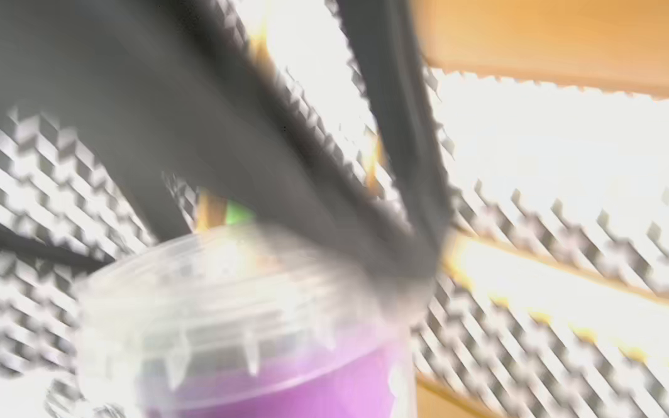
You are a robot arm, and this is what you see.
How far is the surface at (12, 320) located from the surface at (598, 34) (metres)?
Just about 0.679 metres.
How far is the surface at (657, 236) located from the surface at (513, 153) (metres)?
Just about 0.178 metres.
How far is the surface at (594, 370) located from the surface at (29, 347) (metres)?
Just about 0.743 metres.
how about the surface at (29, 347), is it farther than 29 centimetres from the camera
Yes
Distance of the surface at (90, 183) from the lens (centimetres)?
Close to 57.0 centimetres.
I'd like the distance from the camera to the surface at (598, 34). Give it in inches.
10.9 inches.
